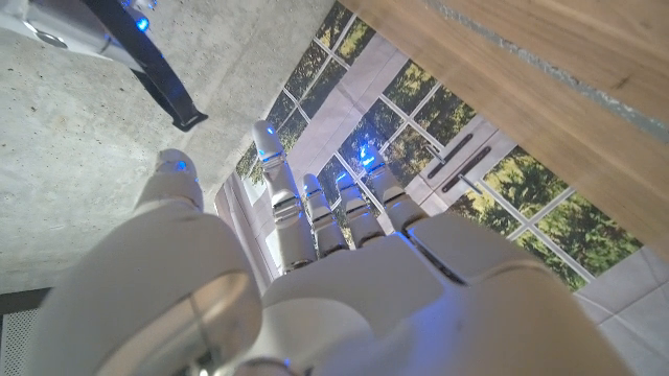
What's the range from the camera to the surface at (235,19)? -> 67 cm
What's the range from the camera to the surface at (410,130)? -> 59 cm
What's the range from the camera to the surface at (407,156)? -> 59 cm
What's the range from the camera to the surface at (602,326)? -> 38 cm
What's the range from the camera to the surface at (223,204)? -> 102 cm
What's the range from the camera to the surface at (96,92)? -> 63 cm
Say how far the surface at (235,19) is from the surface at (602,326). -> 101 cm
